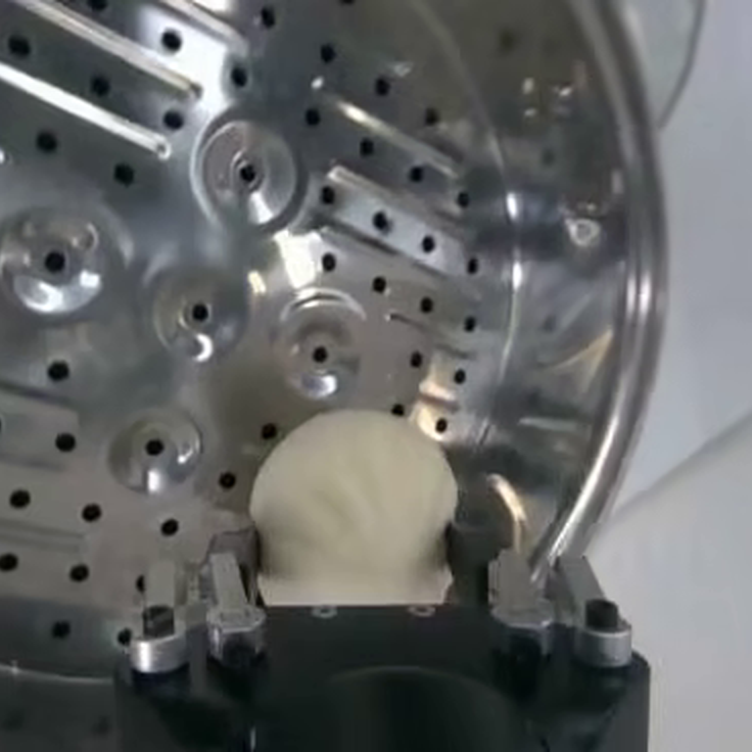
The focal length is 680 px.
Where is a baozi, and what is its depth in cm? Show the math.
Position in the image: (348, 497)
Endpoints: (250, 507), (454, 507)
Size in pixels = 454 − 250 = 204 px
True size ≈ 7.2 cm
Depth = focal length × true size / size in pixels = 680 × 7.2 / 204 = 24.0 cm
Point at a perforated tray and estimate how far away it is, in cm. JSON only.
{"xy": [58, 307], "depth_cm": 22.0}
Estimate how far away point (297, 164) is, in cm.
24.2
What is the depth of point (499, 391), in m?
0.298
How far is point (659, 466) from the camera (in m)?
0.590
